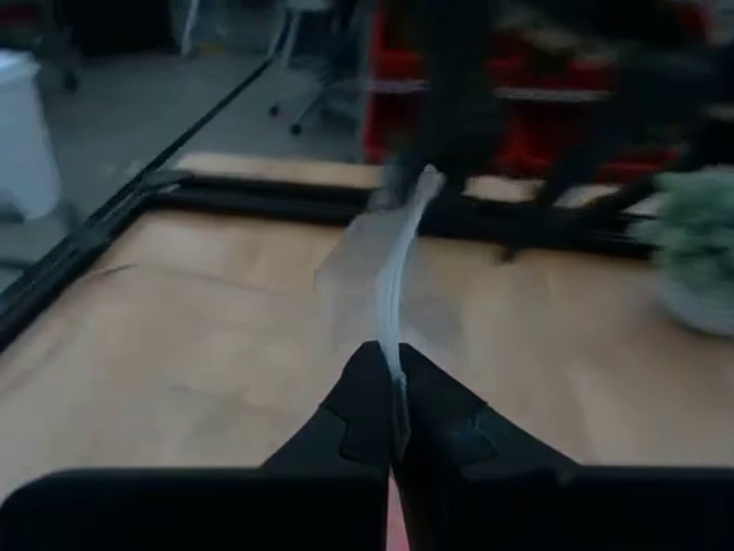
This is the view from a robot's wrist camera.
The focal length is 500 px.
Which one is closer to the lens, pixel (61,400) or pixel (361,435), in this image?
A: pixel (361,435) B: pixel (61,400)
A

Which one is closer to the lens, pixel (52,308) or pixel (225,112), in this image?
A: pixel (52,308) B: pixel (225,112)
A

Which one is closer to the lens, pixel (699,296) or pixel (532,132), in this image?
A: pixel (699,296) B: pixel (532,132)
A

Tell me the distance between pixel (61,400) and pixel (532,132).
A: 177.7 centimetres B: 103.4 centimetres C: 60.1 centimetres D: 35.0 centimetres
A

Where along the depth axis is pixel (49,430), counting from the camera?
A: 33.9 centimetres B: 72.3 centimetres C: 154.2 centimetres D: 328.7 centimetres
A

Based on this photo, what's the distance between pixel (52,308) and pixel (361,435)?
A: 48.0 centimetres B: 24.0 centimetres
A

